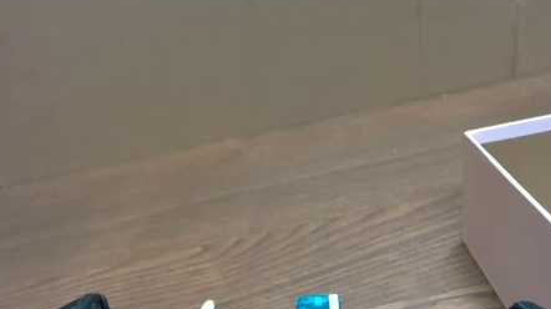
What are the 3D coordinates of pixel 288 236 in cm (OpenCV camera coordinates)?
(1.3, 7.9, 38.8)

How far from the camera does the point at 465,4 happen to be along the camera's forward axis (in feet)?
1.78

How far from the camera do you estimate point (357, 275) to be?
322 millimetres

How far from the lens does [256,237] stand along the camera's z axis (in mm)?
398

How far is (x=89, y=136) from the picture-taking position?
0.60 meters

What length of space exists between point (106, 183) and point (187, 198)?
15.4cm

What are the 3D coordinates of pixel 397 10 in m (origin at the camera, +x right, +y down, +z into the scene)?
(0.165, -0.195, 0.543)

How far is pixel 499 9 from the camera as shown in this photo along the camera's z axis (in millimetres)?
548

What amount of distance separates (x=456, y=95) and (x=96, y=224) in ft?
1.70

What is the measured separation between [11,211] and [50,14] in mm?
264

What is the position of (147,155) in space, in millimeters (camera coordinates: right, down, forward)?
(-189, 2, 622)

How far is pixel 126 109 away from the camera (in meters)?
0.59

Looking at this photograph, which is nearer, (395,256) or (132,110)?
(395,256)

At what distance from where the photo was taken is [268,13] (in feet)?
1.76

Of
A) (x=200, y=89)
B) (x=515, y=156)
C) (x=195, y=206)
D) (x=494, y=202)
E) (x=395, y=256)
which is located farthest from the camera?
(x=200, y=89)

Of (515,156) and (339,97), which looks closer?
(515,156)

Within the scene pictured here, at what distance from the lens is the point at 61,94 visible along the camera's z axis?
0.57 m

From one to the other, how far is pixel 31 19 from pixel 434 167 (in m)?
0.52

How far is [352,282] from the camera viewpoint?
1.043 feet

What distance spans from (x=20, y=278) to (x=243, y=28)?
383mm

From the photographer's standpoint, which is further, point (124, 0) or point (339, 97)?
point (339, 97)

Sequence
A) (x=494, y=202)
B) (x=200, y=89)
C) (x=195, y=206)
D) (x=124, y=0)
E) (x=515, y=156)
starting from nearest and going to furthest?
(x=494, y=202)
(x=515, y=156)
(x=195, y=206)
(x=124, y=0)
(x=200, y=89)

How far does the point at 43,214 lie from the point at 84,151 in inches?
4.43
